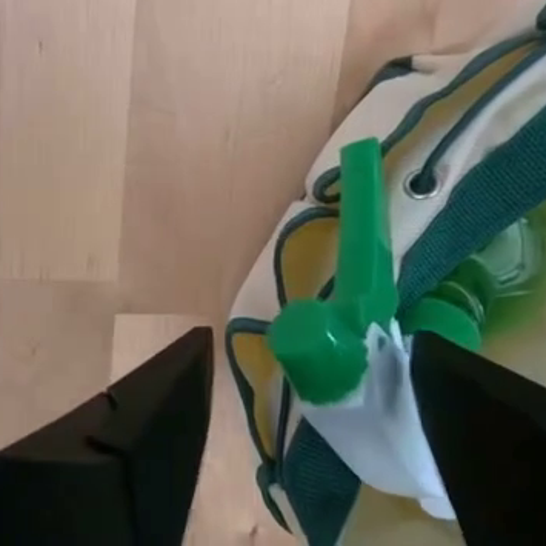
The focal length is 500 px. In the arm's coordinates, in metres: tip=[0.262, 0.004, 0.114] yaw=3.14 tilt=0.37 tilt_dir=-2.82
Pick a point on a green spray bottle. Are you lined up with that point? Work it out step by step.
Green spray bottle: at (352, 283)
Going straight down, the gripper lands at: (318, 352)
Gap right in the picture ≈ 0.003 m
Gap up in the picture ≈ 0.017 m
Picture right, in the arm's axes = (cos(yaw), sin(yaw)) = (cos(3.14), sin(3.14)) = (-1.000, 0.002)
Picture up, in the arm's axes = (-sin(yaw), cos(yaw)) = (-0.002, -1.000)
Move = gap right · picture right + gap up · picture up = 0.003 · (-1.000, 0.002) + 0.017 · (-0.002, -1.000) = (-0.003, -0.017) m
Goal = tip + move = (0.262, 0.004) + (-0.003, -0.017) = (0.259, -0.013) m
Length of the move = √((-0.003)² + (-0.017)²) = 0.017 m
Lined up (within 0.02 m)? 0.017 < 0.02, so yes
